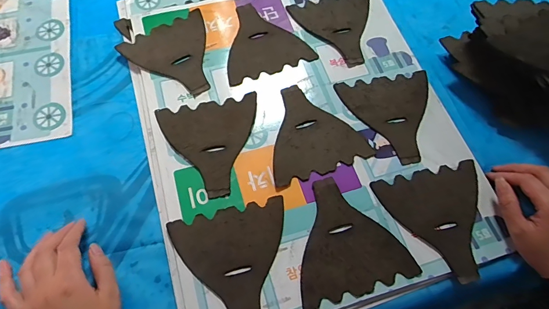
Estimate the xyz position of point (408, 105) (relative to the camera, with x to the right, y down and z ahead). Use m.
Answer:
(0.183, -0.067, 0.472)

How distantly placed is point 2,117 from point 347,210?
1.489 feet

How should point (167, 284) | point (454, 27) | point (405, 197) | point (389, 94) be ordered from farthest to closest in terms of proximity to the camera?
point (454, 27)
point (389, 94)
point (405, 197)
point (167, 284)

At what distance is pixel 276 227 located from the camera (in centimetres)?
39.0

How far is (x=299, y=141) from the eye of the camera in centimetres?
44.1

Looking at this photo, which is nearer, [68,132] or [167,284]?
[167,284]

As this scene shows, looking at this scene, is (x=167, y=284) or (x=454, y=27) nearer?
(x=167, y=284)

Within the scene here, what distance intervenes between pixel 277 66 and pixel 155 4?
8.52 inches

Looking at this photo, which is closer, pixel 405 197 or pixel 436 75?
pixel 405 197

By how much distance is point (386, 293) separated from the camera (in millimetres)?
370

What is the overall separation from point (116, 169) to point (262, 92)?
0.210 meters

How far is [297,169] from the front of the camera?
42.4cm

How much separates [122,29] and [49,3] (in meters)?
0.125

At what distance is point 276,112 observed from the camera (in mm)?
455

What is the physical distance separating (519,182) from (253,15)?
0.416 metres

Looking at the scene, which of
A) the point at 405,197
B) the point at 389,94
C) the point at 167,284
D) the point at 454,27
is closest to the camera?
the point at 167,284

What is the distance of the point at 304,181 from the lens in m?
0.418

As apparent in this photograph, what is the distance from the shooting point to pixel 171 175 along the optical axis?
41.6 cm

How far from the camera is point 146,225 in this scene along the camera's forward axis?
398 mm

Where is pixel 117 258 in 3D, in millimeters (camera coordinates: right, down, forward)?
(-173, 115, 379)

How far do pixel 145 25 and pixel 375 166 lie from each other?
382 millimetres

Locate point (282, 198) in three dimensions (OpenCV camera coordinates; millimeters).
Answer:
(9, 52, 404)

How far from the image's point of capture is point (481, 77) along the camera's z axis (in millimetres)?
467
